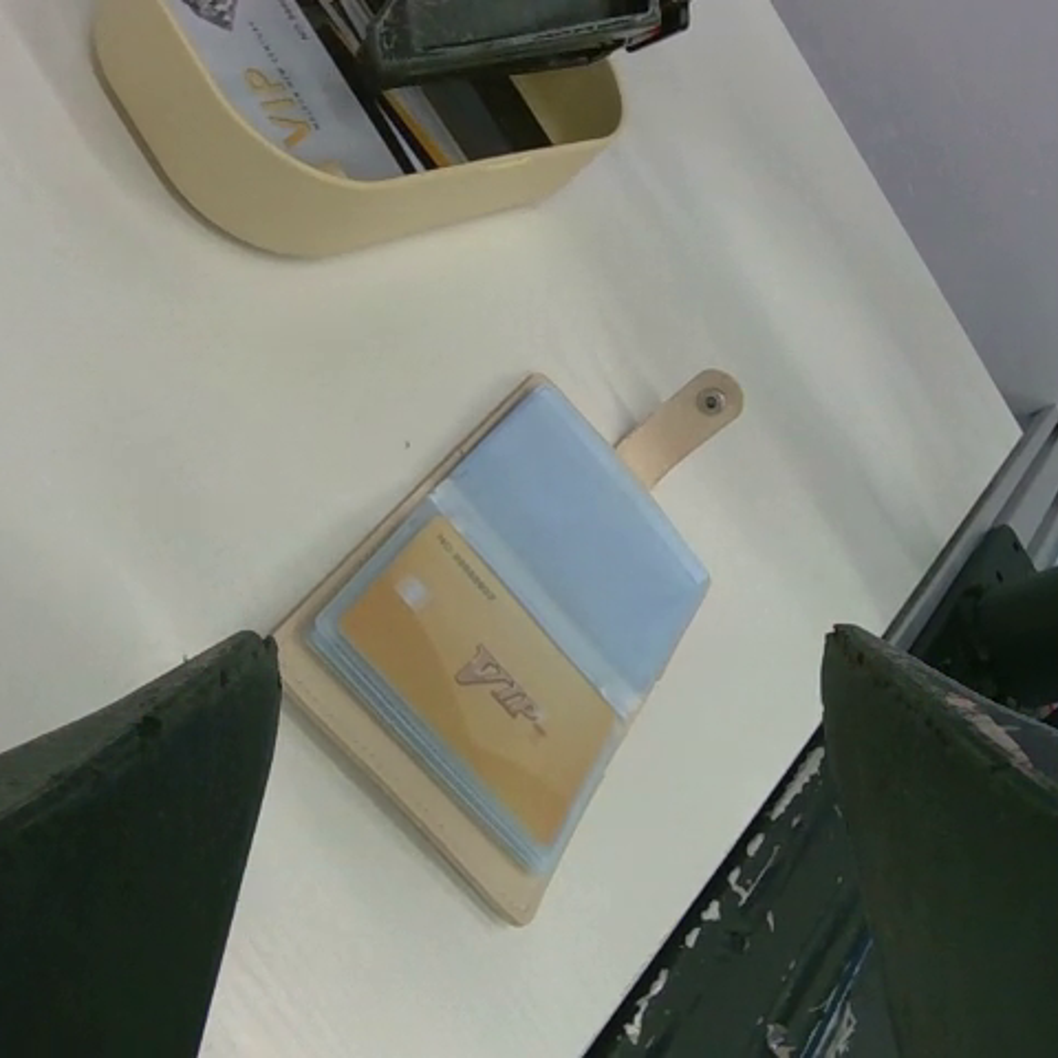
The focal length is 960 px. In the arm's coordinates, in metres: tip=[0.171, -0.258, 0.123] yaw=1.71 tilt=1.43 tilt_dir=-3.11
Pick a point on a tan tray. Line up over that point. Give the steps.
Tan tray: at (300, 210)
Going straight down, the gripper lands at: (258, 793)
Error right in the image ≈ -0.025 m, ignoring height (the point only appears right of the landing spot because of the viewpoint)
Error up in the image ≈ 0.151 m
Image right, in the arm's axes = (cos(yaw), sin(yaw)) = (cos(1.71), sin(1.71)) = (-0.139, 0.990)
Image up, in the arm's axes = (-sin(yaw), cos(yaw)) = (-0.990, -0.139)
Move = error right · image right + error up · image up = -0.025 · (-0.139, 0.990) + 0.151 · (-0.990, -0.139) = (-0.146, -0.046) m
Goal = tip + move = (0.171, -0.258) + (-0.146, -0.046) = (0.025, -0.304) m
Distance to move = √((-0.146)² + (-0.046)²) = 0.153 m
Already lined up (within 0.02 m)? 0.153 ≥ 0.02, so no
